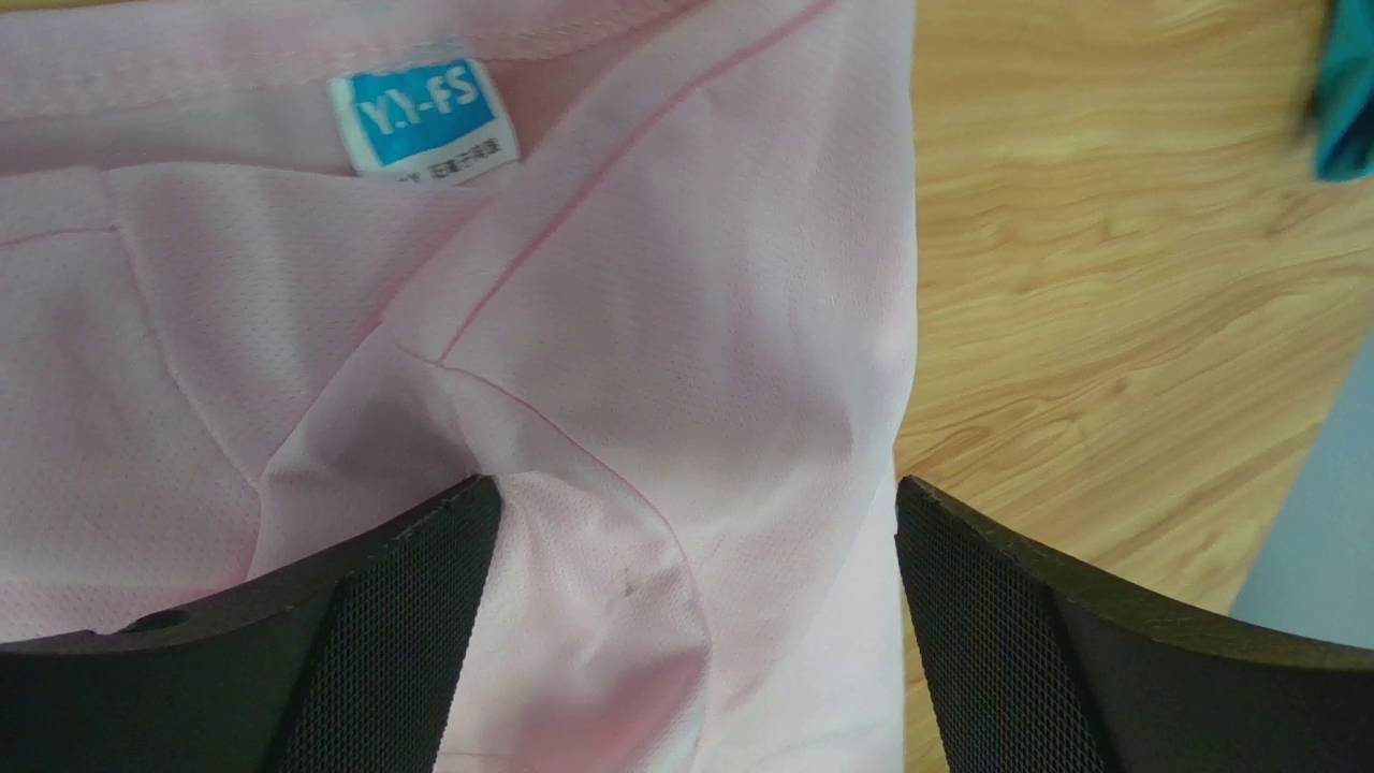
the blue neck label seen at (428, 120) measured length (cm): 2.7
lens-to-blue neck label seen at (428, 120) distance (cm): 11.5
